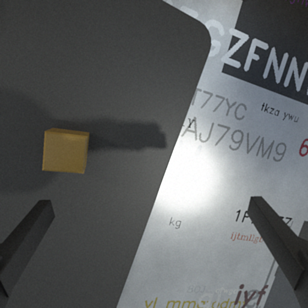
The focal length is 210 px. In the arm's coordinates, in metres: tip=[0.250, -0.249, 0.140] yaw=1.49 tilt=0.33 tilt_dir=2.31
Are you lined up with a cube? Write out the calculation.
Cube: pixel (65, 151)
Spot straight below the gripper: (133, 173)
Error right in the image: about -0.044 m
Error up in the image: about 0.025 m
Image right, in the arm's axes = (cos(yaw), sin(yaw)) = (cos(1.49), sin(1.49)) = (0.081, 0.997)
Image up, in the arm's axes = (-sin(yaw), cos(yaw)) = (-0.997, 0.081)
Move = error right * image right + error up * image up = -0.044 * (0.081, 0.997) + 0.025 * (-0.997, 0.081) = (-0.028, -0.042) m
Goal = tip + move = (0.250, -0.249) + (-0.028, -0.042) = (0.222, -0.291) m
Distance to move = sqrt((-0.028)^2 + (-0.042)^2) = 0.050 m
Lined up (within 0.02 m)? 0.050 >= 0.02, so no
